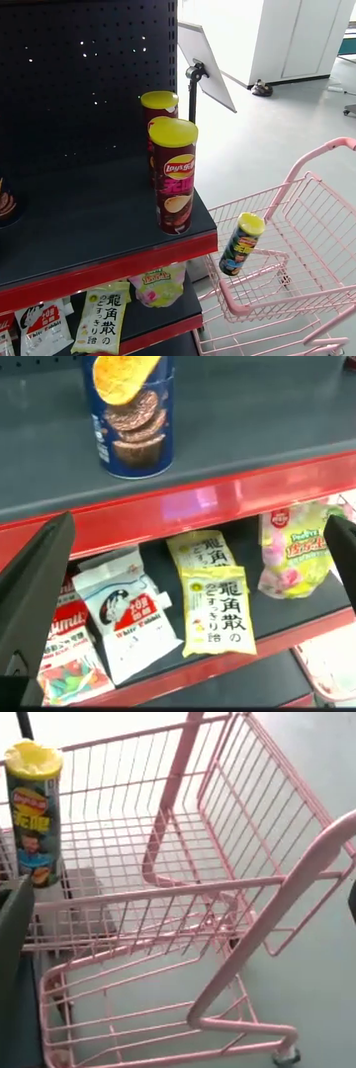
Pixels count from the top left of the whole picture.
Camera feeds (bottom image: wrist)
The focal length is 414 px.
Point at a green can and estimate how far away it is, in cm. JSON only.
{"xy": [34, 810], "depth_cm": 52.2}
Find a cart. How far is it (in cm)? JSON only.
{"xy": [349, 823], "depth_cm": 40.1}
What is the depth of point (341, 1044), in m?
1.15
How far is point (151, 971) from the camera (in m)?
1.20
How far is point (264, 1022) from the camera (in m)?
1.18
